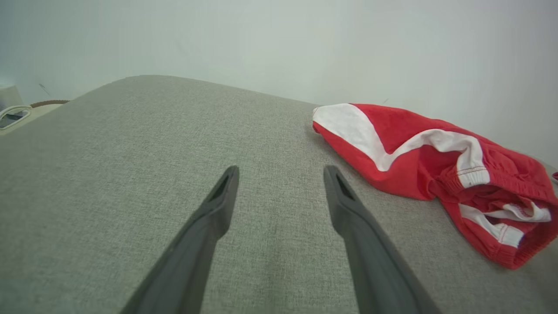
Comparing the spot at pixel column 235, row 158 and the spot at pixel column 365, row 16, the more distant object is the spot at pixel column 365, row 16.
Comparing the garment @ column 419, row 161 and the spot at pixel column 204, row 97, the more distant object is the spot at pixel column 204, row 97.
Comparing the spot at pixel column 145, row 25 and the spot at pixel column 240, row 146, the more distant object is the spot at pixel column 145, row 25.
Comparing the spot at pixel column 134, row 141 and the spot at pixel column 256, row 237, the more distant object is the spot at pixel column 134, row 141.
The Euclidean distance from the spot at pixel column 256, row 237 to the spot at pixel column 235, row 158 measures 9.1 centimeters.
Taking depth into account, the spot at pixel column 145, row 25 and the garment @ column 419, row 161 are 64.7 centimeters apart.
